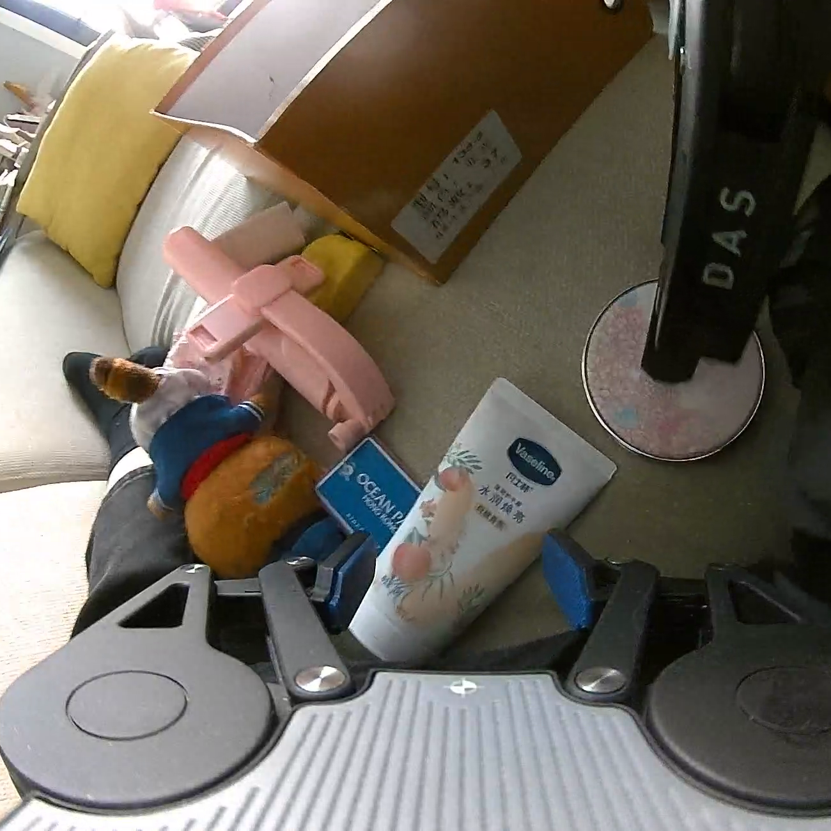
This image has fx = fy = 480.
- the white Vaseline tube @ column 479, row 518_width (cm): 4.8
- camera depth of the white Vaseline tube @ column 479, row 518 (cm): 16.9
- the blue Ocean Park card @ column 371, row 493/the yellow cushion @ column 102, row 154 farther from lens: yellow cushion
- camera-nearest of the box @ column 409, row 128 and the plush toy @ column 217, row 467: box
